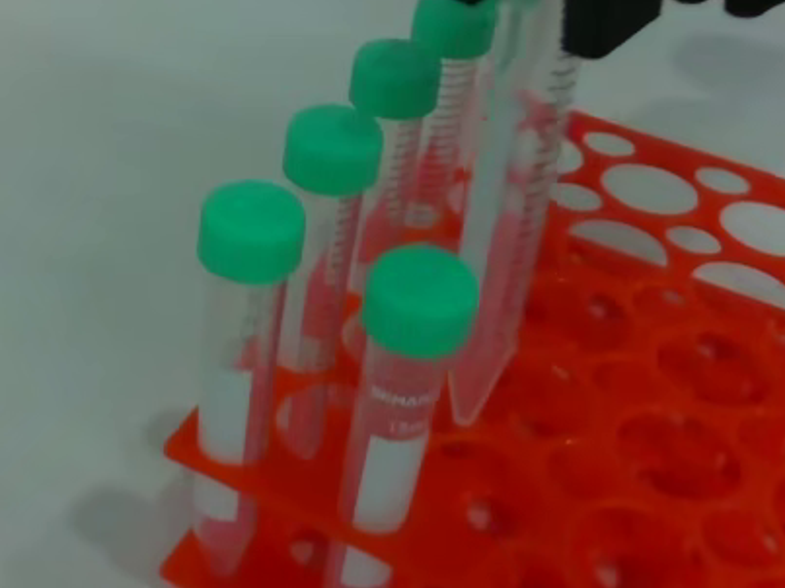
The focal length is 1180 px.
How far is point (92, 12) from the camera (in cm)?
51.7
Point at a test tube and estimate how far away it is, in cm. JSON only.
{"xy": [252, 228], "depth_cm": 22.3}
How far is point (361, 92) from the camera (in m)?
0.273
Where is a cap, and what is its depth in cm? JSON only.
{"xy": [421, 302], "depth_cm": 21.0}
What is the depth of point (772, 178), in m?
0.369
